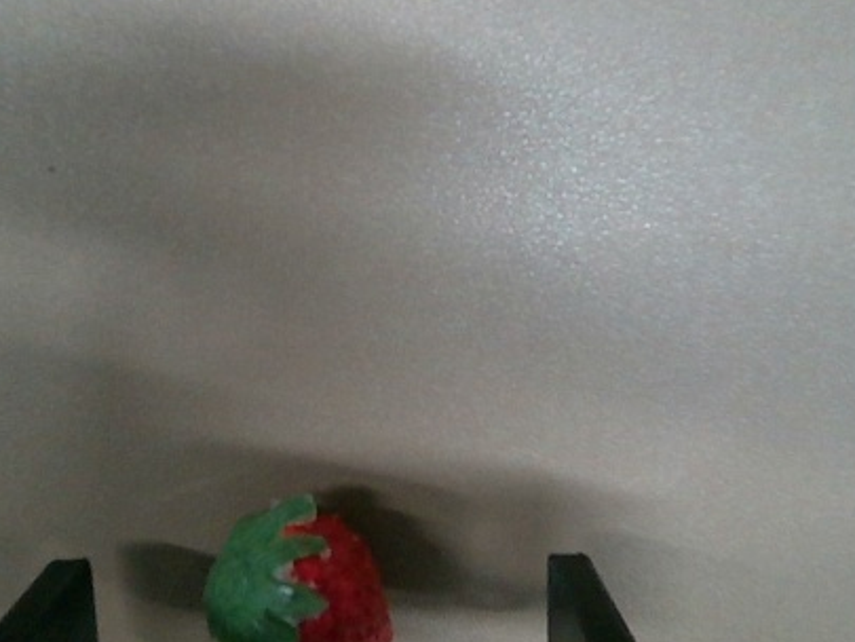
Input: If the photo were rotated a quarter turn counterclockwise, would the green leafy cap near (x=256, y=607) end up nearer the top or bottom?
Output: Bottom
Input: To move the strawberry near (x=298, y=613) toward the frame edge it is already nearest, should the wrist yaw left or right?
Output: Right
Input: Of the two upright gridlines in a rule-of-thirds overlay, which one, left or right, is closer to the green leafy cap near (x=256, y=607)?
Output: Left
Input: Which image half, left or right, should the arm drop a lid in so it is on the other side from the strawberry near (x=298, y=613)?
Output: Right
